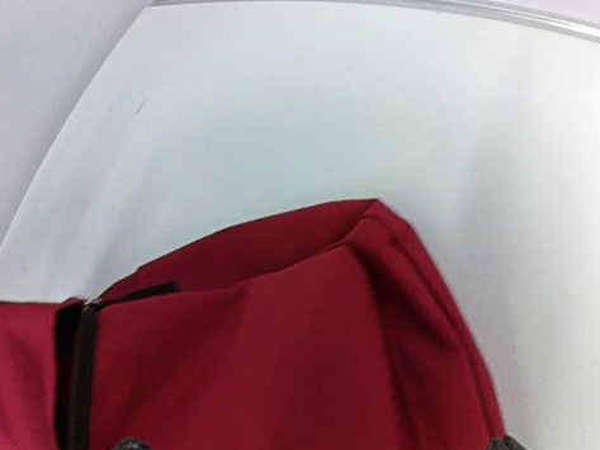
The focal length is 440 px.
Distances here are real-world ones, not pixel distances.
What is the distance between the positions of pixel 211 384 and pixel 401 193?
22.0 cm

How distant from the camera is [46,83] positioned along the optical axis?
1.803ft

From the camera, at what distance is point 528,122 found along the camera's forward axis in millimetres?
333

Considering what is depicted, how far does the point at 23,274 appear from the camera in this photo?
0.48 meters

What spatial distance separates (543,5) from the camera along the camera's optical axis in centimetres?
38.2

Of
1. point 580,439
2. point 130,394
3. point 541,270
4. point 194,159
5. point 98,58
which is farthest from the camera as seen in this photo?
point 98,58

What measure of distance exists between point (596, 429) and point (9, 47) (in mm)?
760

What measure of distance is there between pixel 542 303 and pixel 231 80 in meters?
0.39

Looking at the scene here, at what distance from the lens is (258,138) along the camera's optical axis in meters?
0.42

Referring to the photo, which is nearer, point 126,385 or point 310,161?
point 126,385

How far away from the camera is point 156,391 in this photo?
0.649 ft

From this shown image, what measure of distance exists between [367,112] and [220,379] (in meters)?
0.28

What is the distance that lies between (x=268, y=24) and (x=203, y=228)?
0.27 meters

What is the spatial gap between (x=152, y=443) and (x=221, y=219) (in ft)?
0.80

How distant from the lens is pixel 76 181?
1.667 ft

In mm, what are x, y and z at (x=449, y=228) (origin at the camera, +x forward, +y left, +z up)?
(323, -115, -2)

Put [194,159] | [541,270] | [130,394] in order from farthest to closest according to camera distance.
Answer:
[194,159], [541,270], [130,394]

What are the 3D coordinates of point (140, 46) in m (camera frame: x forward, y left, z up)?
(0.582, 0.237, 0.264)

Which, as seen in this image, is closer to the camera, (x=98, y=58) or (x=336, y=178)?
(x=336, y=178)

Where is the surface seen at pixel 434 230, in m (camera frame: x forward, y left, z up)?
(0.327, -0.104, -0.004)

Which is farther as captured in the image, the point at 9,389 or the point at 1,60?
the point at 1,60

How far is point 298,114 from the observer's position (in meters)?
0.42

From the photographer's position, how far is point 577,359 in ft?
0.83
